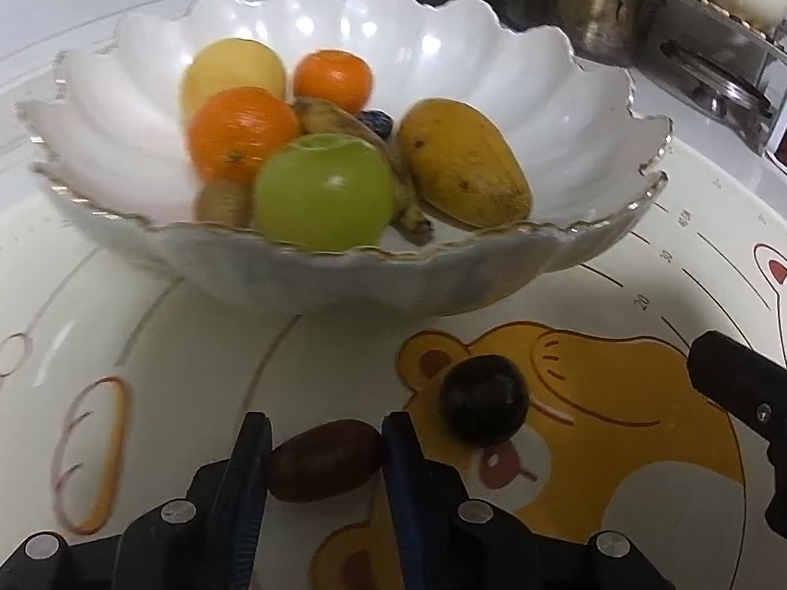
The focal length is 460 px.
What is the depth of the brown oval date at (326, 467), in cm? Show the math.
Actual size ≈ 1.9 cm
Edges: (315, 427), (334, 497)
Size in the image = √((334 - 315)² + (497 - 427)²) = 73 px
Depth = focal length · actual size / size in the image = 460 · 1.9 / 73 = 12.0 cm
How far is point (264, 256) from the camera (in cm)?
9.4
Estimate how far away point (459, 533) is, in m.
0.072
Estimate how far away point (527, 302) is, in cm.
17.5
